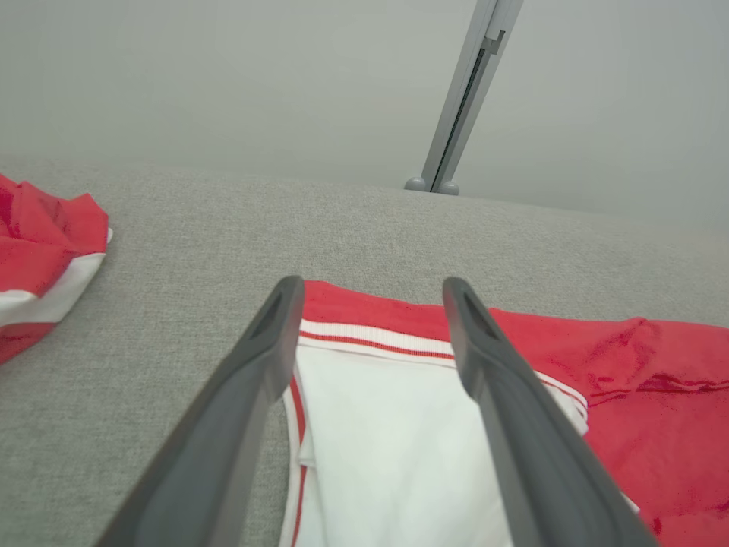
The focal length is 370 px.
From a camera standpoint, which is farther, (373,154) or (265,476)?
(373,154)

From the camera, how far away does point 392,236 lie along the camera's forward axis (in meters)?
0.318

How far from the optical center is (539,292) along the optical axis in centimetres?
28.9

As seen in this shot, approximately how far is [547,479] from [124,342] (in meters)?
0.208

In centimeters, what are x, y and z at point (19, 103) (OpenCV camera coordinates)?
(-51.6, -25.4, 55.2)

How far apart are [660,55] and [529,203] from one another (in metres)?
0.332

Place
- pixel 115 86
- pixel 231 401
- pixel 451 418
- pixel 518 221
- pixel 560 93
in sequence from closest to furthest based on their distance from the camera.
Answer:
pixel 231 401
pixel 451 418
pixel 518 221
pixel 115 86
pixel 560 93

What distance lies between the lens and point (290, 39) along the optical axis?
53.2 cm

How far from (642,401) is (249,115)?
61.8cm

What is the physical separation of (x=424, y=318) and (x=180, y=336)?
0.139 meters

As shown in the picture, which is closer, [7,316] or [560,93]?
[7,316]

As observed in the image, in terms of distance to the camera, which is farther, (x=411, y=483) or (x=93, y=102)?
(x=93, y=102)

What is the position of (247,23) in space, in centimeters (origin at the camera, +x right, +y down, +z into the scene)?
(-16.3, -34.9, 51.4)

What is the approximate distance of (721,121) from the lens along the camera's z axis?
2.207 ft

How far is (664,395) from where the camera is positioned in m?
0.218

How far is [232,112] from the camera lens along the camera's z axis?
595mm

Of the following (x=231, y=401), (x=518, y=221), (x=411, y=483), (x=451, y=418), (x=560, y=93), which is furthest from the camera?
(x=560, y=93)

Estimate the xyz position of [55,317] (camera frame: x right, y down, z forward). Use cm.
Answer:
(-15.6, 2.3, 19.3)

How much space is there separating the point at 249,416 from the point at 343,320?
145 millimetres

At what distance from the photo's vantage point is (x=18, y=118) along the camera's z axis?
56.8 cm

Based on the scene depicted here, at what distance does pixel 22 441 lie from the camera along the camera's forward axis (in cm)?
15.6

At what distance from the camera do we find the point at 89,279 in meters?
0.216

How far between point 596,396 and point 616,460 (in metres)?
0.037
